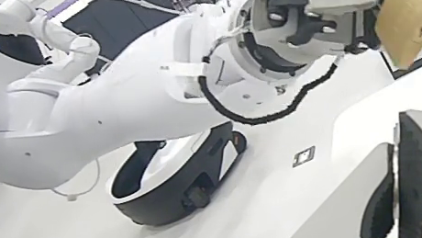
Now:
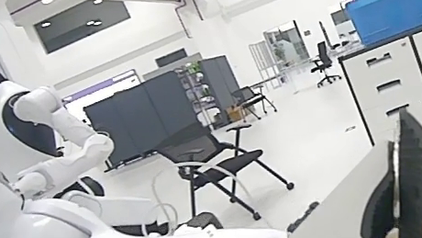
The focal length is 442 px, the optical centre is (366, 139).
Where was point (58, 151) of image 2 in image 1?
[46, 60]
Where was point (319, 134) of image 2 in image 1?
hidden
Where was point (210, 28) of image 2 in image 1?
out of view
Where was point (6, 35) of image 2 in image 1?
out of view
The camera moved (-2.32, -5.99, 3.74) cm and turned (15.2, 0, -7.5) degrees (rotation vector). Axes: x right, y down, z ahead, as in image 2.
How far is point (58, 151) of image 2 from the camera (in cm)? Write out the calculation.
In image 1: (46, 60)
Lens distortion: too large to triangulate
Depth by eye ≈ 160.0 cm
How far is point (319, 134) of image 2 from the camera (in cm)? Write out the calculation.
In image 1: hidden, so can't triangulate
Depth by eye ≈ 436.4 cm
